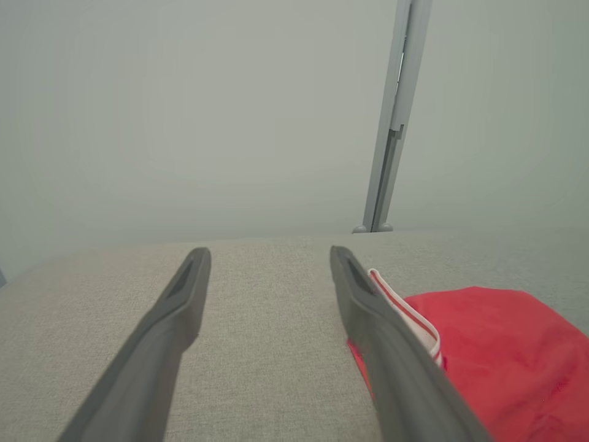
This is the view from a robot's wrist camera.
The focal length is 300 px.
additional distance the spot at (132, 51) beyond the red garment at (514, 362) = 33.3cm.
the spot at (132, 51) to the red garment at (514, 362) straight line = 74.1cm.
the spot at (359, 419) ↔ the spot at (231, 334) distance = 13.5cm.
the spot at (291, 65)-the spot at (403, 280) closer to camera = The spot at (403, 280).
